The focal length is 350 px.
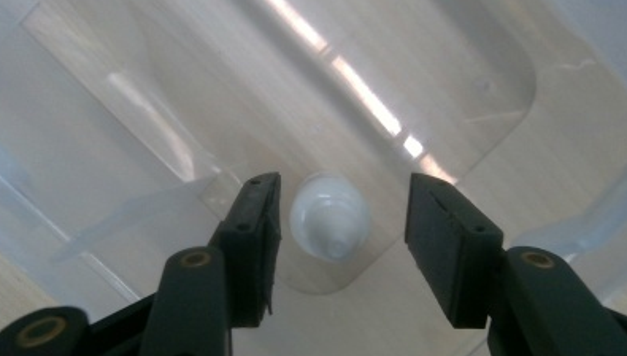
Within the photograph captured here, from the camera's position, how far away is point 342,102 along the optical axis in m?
0.18

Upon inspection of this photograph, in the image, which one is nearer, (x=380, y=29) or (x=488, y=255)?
(x=488, y=255)

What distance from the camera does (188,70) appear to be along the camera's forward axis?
0.577ft

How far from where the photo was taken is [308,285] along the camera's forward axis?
18.9cm

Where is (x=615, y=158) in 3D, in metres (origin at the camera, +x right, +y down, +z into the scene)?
(0.163, -0.011, 0.186)

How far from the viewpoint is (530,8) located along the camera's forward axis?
0.579ft

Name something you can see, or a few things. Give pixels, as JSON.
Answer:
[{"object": "small white bottle", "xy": [330, 220]}]

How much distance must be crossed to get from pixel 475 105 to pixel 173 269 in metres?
0.17

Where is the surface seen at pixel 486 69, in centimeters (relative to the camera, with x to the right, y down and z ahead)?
(9.0, -5.7, 17.9)

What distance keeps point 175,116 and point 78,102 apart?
0.165 ft

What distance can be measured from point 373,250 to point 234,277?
12.5 centimetres

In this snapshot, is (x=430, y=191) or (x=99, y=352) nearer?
(x=99, y=352)

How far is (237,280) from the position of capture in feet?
0.25

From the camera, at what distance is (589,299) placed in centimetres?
5.8

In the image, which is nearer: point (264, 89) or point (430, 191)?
point (430, 191)

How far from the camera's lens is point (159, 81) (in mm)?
176

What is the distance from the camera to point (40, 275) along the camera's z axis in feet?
0.61

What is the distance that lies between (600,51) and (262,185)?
19.5 centimetres
